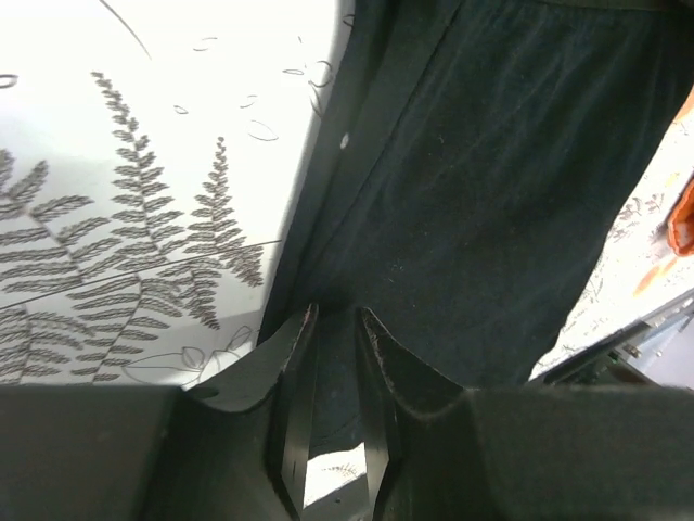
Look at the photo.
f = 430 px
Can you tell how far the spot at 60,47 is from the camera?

7.7 cm.

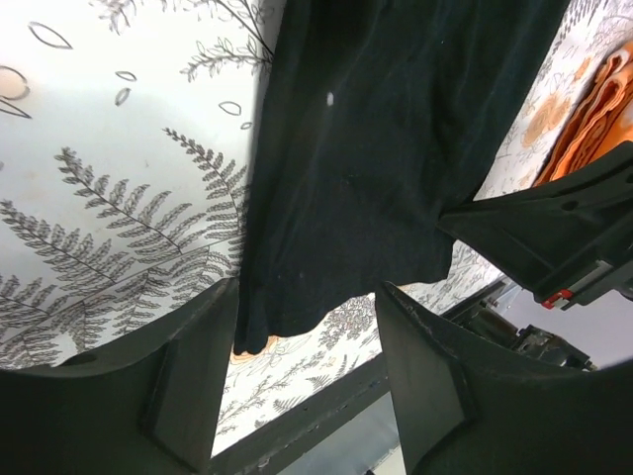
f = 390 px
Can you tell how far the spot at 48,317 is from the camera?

12.4 cm.

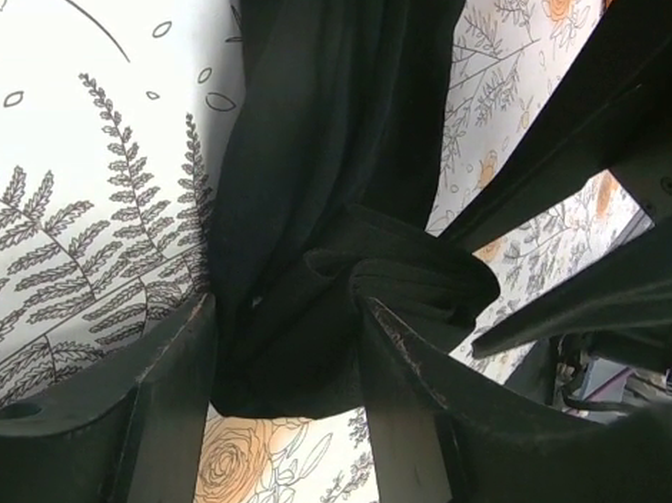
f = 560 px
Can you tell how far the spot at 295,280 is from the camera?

14.1 cm.

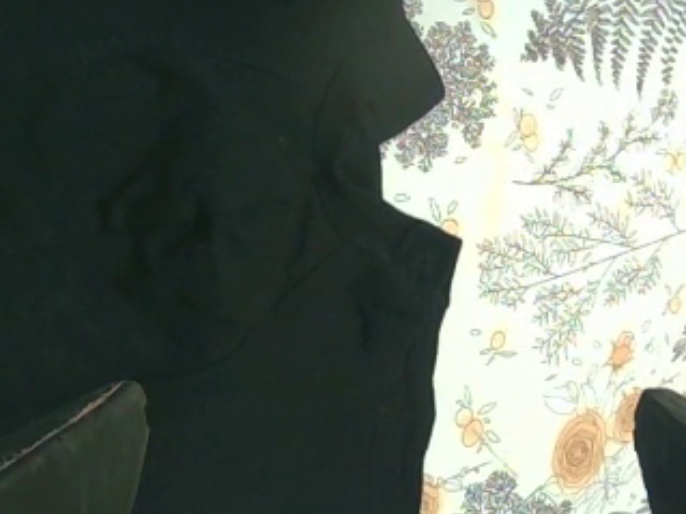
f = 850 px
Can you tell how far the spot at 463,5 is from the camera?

33.3 cm.

